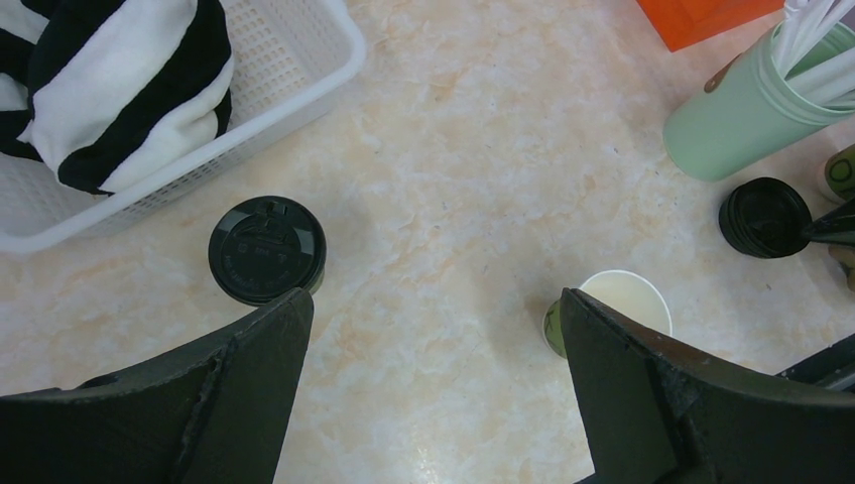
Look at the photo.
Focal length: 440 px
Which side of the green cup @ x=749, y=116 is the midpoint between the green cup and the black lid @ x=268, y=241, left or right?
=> left
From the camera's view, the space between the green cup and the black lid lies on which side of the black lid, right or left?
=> right
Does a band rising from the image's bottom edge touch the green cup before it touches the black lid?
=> no
